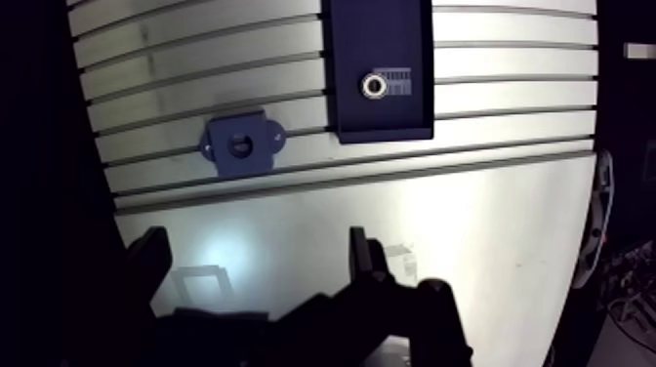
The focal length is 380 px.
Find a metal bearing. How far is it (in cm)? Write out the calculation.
Location: (374, 82)
Edges: (362, 86), (388, 86)
Apparent size = 388 - 362 = 26 px
True size ≈ 3.3 cm
Depth = focal length · true size / apparent size = 380 · 3.3 / 26 = 48.2 cm
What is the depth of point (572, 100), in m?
0.480
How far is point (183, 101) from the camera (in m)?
0.471
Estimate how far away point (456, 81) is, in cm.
47.5
